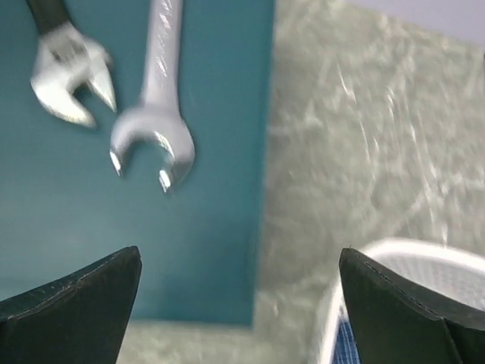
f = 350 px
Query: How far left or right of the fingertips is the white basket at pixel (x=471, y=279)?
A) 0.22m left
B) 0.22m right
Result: B
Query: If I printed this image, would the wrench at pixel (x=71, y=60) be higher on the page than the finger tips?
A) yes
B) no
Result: A
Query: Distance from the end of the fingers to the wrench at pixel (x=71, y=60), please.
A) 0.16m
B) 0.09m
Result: A
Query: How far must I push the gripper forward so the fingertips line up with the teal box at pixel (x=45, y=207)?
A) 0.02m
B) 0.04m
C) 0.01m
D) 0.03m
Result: B
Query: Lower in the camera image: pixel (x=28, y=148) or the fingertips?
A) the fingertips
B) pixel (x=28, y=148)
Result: A
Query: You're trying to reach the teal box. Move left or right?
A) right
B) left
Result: B
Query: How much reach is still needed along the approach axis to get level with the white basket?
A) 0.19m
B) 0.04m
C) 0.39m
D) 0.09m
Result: D
